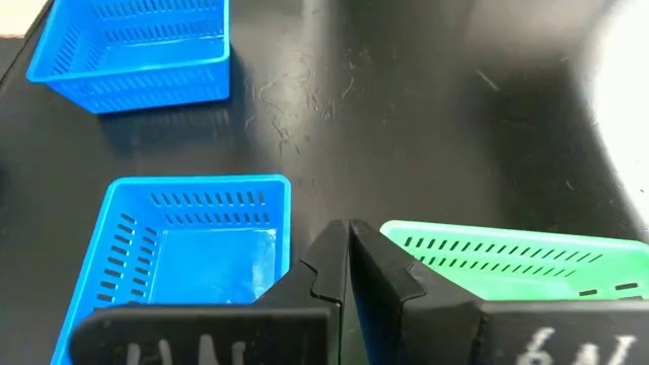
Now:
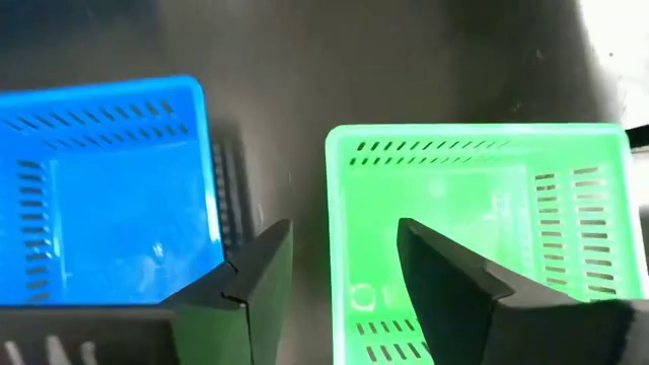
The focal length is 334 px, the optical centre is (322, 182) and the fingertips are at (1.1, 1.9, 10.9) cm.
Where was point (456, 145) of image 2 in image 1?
[492, 248]
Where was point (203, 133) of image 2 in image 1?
[287, 217]
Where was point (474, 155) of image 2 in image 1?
[511, 262]
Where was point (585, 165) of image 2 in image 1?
[625, 280]
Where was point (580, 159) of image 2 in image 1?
[618, 274]
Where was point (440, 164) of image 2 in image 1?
[480, 270]
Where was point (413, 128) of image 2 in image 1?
[452, 228]
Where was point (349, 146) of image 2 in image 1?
[398, 240]
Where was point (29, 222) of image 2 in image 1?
[138, 274]
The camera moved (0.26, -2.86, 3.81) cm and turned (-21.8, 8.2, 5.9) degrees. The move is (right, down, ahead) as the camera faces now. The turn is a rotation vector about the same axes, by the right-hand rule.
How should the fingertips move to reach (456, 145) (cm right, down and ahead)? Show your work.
Same point in image 1: (492, 248)
Lens distortion: small
With the camera's turn undone = (492, 248) rotated by (21.8, -8.2, -5.9) degrees = (435, 105)
Shift in y = 105 − 145 = -40 px
Pixels from centre = 105 − 182 = -77 px
Depth = (focal length × move down − pixels from centre × move ahead) / shift = (334 × (-2.86) − (-77) × 3.81) / (-40) = (-955.24 − (-293.37)) / (-40) = -661.87 / (-40) = 16.5 cm
Right of the camera = (x − centre x) × depth / focal length = (456 − 322) × 16.5 / 334 = 6.6 cm
Down from the camera = (y − centre y) × depth / focal length = (145 − 182) × 16.5 / 334 = -1.8 cm
From the fingertips = (right, down, depth) − fingertips = (6.6, -1.8, 16.5) − (1.1, 1.9, 10.9) = (5.5, -3.7, 5.6) cm
Between the fingers? no
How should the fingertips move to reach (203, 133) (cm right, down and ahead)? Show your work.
Same point in image 1: (287, 217)
Lens distortion: small
With the camera's turn undone = (287, 217) rotated by (21.8, -8.2, -5.9) degrees = (232, 93)
Shift in y = 93 − 133 = -40 px
Pixels from centre = 93 − 182 = -89 px
Depth = (focal length × move down − pixels from centre × move ahead) / shift = (334 × (-2.86) − (-89) × 3.81) / (-40) = (-955.24 − (-339.09)) / (-40) = -616.15 / (-40) = 15.4 cm
Right of the camera = (x − centre x) × depth / focal length = (203 − 322) × 15.4 / 334 = -5.5 cm
Down from the camera = (y − centre y) × depth / focal length = (133 − 182) × 15.4 / 334 = -2.3 cm
From the fingertips = (right, down, depth) − fingertips = (-5.5, -2.3, 15.4) − (1.1, 1.9, 10.9) = (-6.6, -4.2, 4.5) cm
Between the fingers? no
